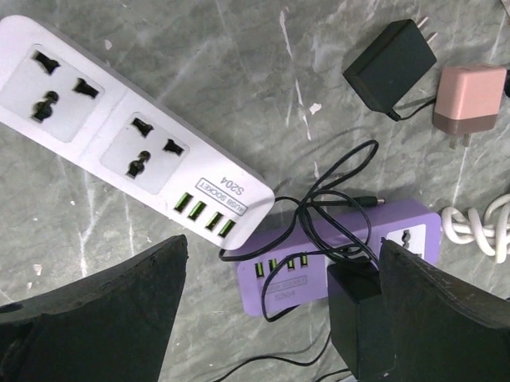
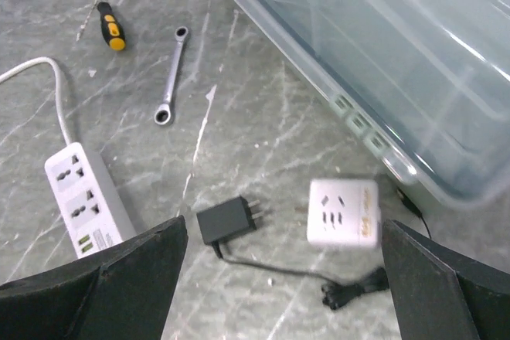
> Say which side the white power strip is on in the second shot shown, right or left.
left
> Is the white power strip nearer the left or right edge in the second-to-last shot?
left
